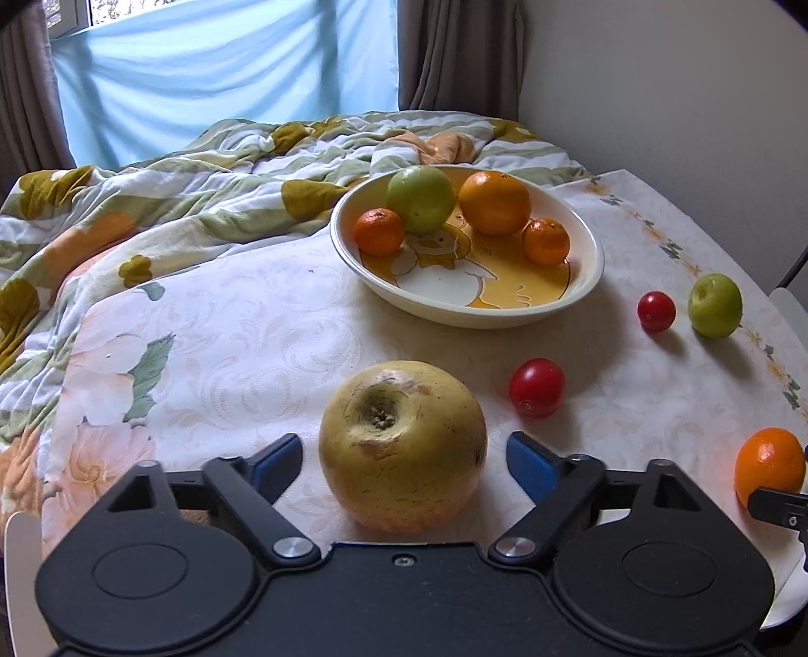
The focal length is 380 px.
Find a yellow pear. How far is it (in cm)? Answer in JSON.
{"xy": [403, 445], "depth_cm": 11.4}
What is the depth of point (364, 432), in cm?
11.9
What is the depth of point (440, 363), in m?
0.212
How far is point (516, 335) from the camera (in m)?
0.225
